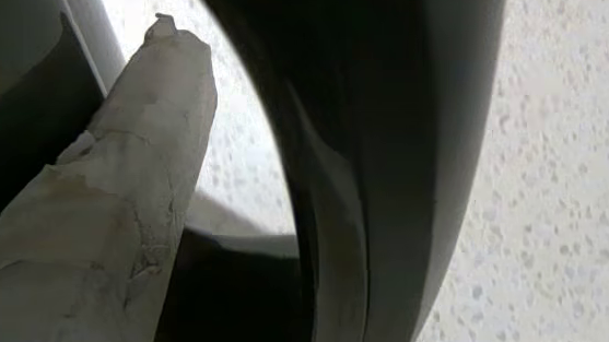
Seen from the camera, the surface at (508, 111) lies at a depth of 258 millimeters.
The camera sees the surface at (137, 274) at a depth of 92 millimeters.
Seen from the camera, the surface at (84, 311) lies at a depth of 79 millimeters.
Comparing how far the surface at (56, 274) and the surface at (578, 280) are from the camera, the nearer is the surface at (56, 274).
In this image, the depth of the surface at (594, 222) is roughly 237 millimeters.
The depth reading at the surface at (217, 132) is 253 millimeters.
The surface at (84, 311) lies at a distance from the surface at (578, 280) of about 188 millimeters.
